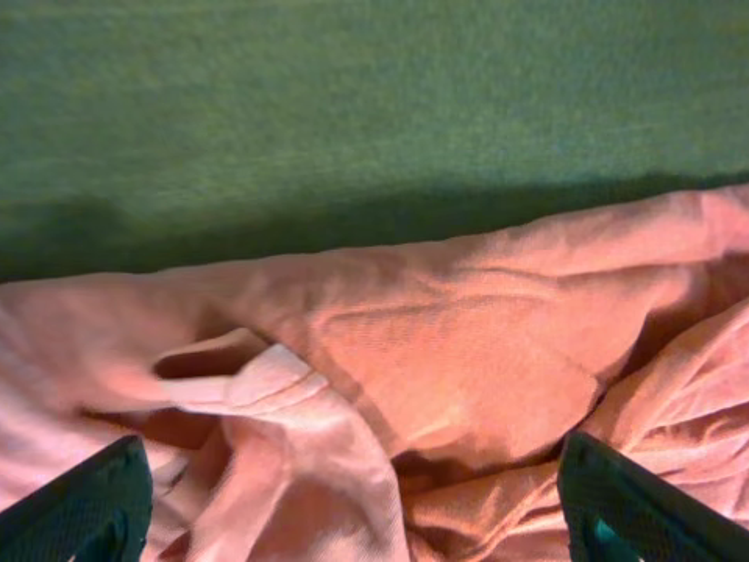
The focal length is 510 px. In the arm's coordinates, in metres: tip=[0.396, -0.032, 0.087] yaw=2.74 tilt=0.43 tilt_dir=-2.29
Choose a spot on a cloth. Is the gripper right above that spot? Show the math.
Cloth: pixel (643, 322)
Spot straight below the gripper: (329, 391)
Error right in the picture ≈ 0.115 m
Error up in the picture ≈ 0.016 m
Picture right, in the arm's axes = (cos(yaw), sin(yaw)) = (cos(2.74), sin(2.74)) = (-0.920, 0.391)
Picture up, in the arm's axes = (-sin(yaw), cos(yaw)) = (-0.391, -0.920)
Move = error right × picture right + error up × picture up = 0.115 × (-0.920, 0.391) + 0.016 × (-0.391, -0.920) = (-0.112, 0.030) m
Goal = tip + move = (0.396, -0.032) + (-0.112, 0.030) = (0.284, -0.002) m
Length of the move = √((-0.112)² + 0.030²) = 0.116 m
Lined up (within 0.02 m)? 0.116 ≥ 0.02, so no
